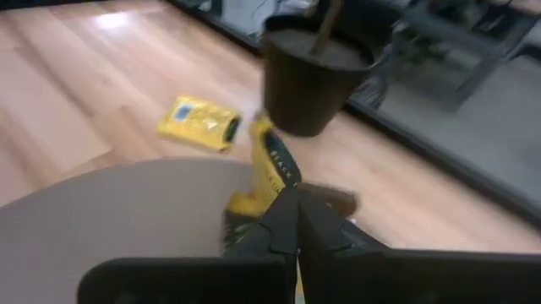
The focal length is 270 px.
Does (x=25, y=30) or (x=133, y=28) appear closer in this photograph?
(x=25, y=30)

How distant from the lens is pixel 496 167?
1.90 m

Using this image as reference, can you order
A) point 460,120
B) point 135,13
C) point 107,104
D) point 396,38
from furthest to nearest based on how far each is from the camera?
point 396,38 → point 460,120 → point 135,13 → point 107,104

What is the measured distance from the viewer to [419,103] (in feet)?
7.59

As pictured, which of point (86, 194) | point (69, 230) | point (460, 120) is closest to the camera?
point (69, 230)

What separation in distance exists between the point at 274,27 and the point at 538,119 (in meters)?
3.47

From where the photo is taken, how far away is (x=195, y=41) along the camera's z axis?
0.42 metres

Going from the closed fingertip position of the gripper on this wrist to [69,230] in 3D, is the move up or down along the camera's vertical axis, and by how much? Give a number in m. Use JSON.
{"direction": "down", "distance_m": 0.035}

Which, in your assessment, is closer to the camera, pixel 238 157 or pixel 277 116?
pixel 238 157

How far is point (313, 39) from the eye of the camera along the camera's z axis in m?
0.31

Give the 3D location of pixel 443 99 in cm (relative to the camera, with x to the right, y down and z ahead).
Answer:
(158.6, -49.5, 247.1)

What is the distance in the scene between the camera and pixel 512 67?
3.51 meters

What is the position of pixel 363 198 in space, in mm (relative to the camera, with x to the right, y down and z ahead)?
(93, 44, 271)

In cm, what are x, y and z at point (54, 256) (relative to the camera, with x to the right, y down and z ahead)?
(-13.9, 6.7, 17.6)

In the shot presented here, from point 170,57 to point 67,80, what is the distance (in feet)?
0.41

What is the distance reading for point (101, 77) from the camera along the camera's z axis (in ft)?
1.03

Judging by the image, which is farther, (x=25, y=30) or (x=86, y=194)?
(x=25, y=30)

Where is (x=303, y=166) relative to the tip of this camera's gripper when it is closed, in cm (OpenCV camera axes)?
(2.6, -0.5, 17.5)

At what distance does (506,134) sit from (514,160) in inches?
13.98

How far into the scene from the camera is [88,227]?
7.61 inches

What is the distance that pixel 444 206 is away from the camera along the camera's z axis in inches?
11.36

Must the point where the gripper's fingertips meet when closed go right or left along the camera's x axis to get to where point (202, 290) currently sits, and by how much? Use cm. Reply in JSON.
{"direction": "left", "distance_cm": 1.9}

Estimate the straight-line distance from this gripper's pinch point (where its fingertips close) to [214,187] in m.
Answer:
0.14

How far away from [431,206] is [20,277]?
0.34 metres

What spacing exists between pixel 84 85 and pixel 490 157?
2473mm

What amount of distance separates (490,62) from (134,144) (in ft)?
8.38

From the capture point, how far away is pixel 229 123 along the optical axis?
298 mm
